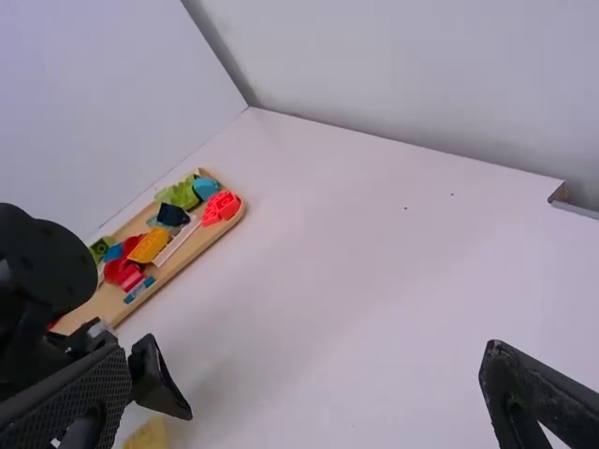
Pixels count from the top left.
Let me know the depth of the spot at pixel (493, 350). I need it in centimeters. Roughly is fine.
9 cm
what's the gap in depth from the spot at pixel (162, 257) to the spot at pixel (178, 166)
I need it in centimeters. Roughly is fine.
29 cm
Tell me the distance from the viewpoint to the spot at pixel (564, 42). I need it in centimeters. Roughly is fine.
27 cm
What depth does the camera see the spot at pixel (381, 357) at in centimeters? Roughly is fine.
29 cm
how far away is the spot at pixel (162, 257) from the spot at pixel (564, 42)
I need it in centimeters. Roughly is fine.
52 cm
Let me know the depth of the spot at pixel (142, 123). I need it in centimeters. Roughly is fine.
78 cm
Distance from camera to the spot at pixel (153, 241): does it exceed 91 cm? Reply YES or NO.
NO
